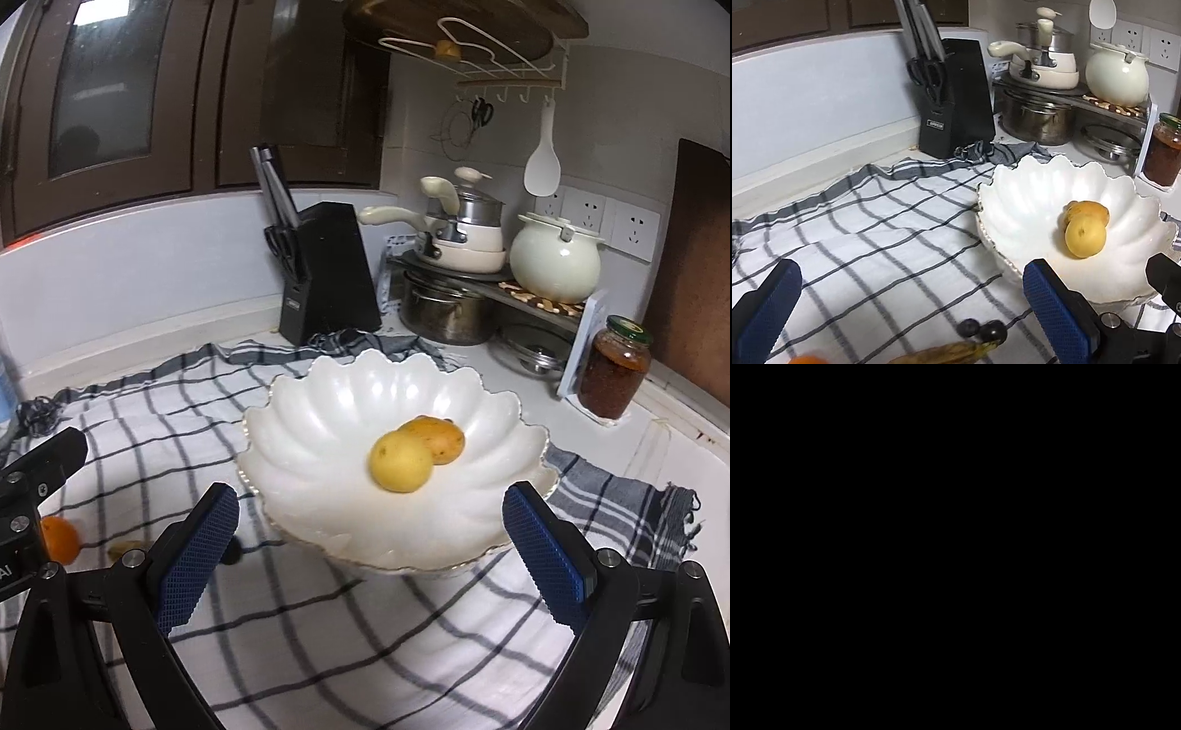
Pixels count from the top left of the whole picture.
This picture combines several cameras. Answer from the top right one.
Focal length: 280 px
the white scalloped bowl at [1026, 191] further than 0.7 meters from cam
no

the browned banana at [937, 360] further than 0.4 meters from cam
no

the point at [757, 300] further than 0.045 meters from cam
yes

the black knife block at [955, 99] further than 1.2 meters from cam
no

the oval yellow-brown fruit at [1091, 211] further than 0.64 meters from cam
no

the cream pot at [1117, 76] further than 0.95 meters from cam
no

